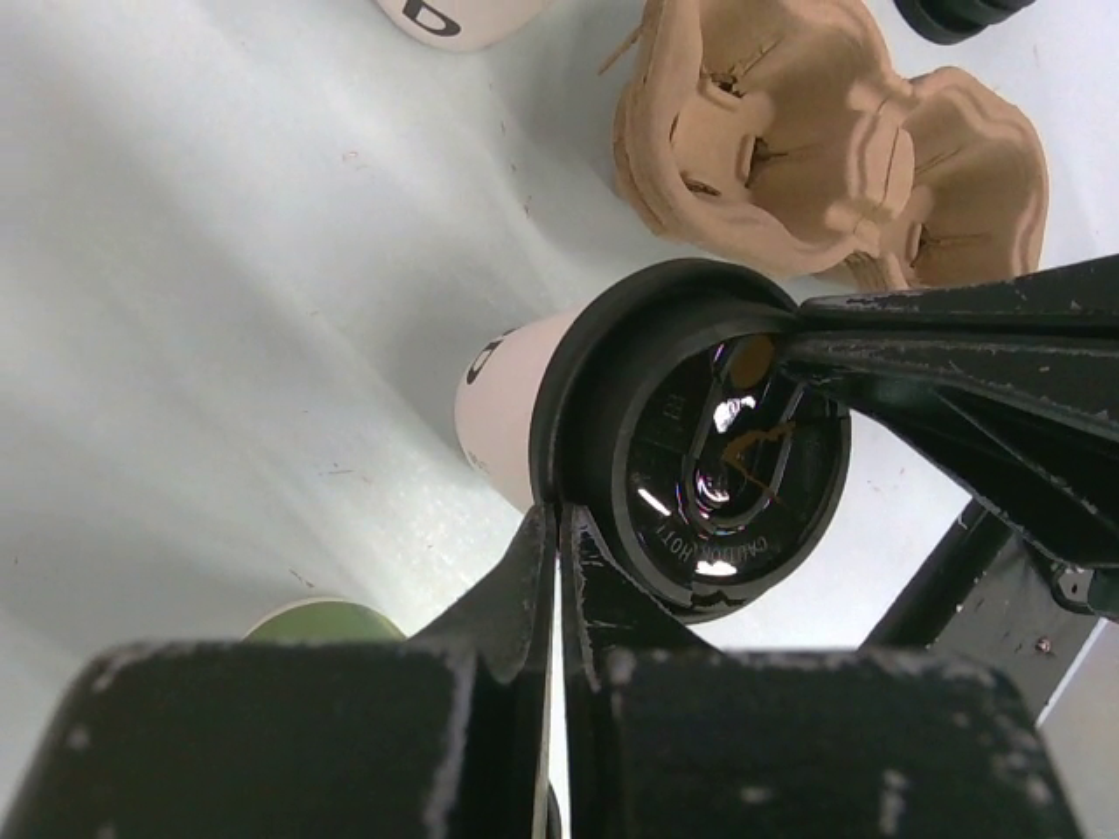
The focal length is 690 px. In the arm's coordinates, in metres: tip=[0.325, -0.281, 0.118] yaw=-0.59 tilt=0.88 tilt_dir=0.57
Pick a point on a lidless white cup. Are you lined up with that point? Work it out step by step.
Lidless white cup: at (451, 27)
Where the gripper would land, going straight down: (497, 479)
Error right in the picture ≈ 0.004 m
Error up in the picture ≈ 0.138 m
Picture right, in the arm's axes = (cos(yaw), sin(yaw)) = (cos(-0.59), sin(-0.59)) = (0.831, -0.556)
Picture up, in the arm's axes = (-sin(yaw), cos(yaw)) = (0.556, 0.831)
Move = error right × picture right + error up × picture up = 0.004 × (0.831, -0.556) + 0.138 × (0.556, 0.831) = (0.080, 0.112) m
Goal = tip + move = (0.325, -0.281) + (0.080, 0.112) = (0.405, -0.169) m
Distance to move = √(0.080² + 0.112²) = 0.138 m
Lined up (within 0.02 m)? 0.138 ≥ 0.02, so no
